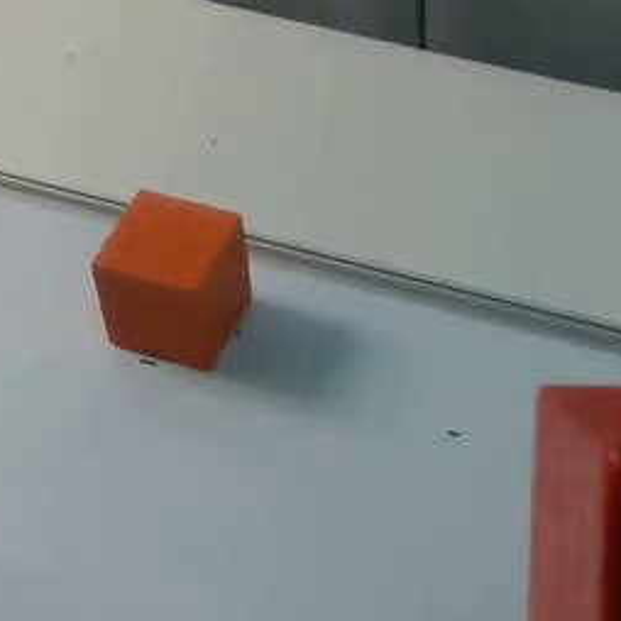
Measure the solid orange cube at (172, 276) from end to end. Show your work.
Real size ≈ 6.9 cm
Edge pixels: (151, 356), (193, 203)
Size in pixels = √((193 - 151)² + (356 - 203)²) = 159 px
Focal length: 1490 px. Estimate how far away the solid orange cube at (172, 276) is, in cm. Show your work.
Depth = focal length × real size / size in pixels = 1490 × 6.9 / 159 = 64.7 cm
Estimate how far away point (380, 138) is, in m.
0.742
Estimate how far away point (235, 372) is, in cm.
64.5
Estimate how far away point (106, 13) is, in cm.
81.4
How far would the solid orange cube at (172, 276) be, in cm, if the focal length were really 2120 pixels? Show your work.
Depth = focal length × real size / size in pixels = 2120 × 6.9 / 159 = 92.0 cm
